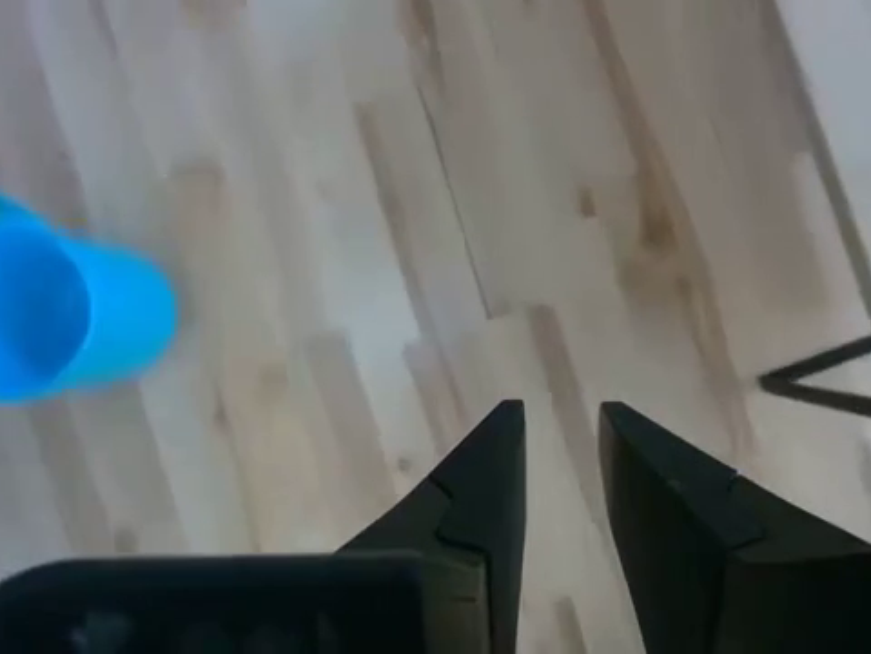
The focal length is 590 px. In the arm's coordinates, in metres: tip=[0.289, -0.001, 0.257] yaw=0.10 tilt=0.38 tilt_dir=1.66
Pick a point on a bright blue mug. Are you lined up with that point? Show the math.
Bright blue mug: at (57, 302)
Going straight down, the gripper lands at: (535, 365)
Offset right in the picture ≈ -0.287 m
Offset up in the picture ≈ 0.037 m
Picture right, in the arm's axes = (cos(yaw), sin(yaw)) = (cos(0.10), sin(0.10)) = (0.995, 0.100)
Picture up, in the arm's axes = (-sin(yaw), cos(yaw)) = (-0.100, 0.995)
Move = offset right * picture right + offset up * picture up = -0.287 * (0.995, 0.100) + 0.037 * (-0.100, 0.995) = (-0.289, 0.008) m
New position = tip + move = (0.289, -0.001) + (-0.289, 0.008) = (0.000, 0.007) m
Distance to move = sqrt((-0.289)^2 + 0.008^2) = 0.289 m
Lined up (within 0.02 m)? 0.289 >= 0.02, so no
